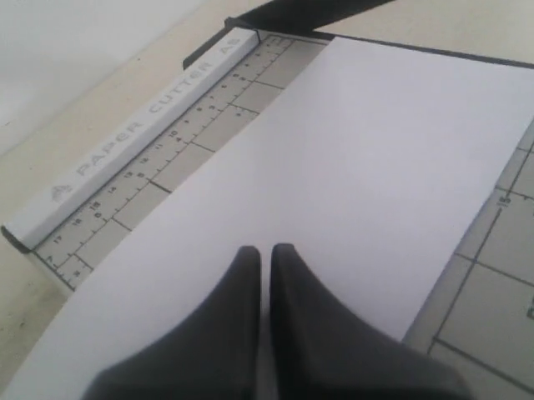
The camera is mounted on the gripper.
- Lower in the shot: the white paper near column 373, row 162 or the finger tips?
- The finger tips.
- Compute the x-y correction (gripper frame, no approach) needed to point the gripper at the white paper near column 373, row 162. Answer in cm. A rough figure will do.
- 4 centimetres to the right, 2 centimetres up.
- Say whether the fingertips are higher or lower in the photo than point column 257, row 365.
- Higher.
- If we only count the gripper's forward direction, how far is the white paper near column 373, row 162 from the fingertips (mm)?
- 55 millimetres.
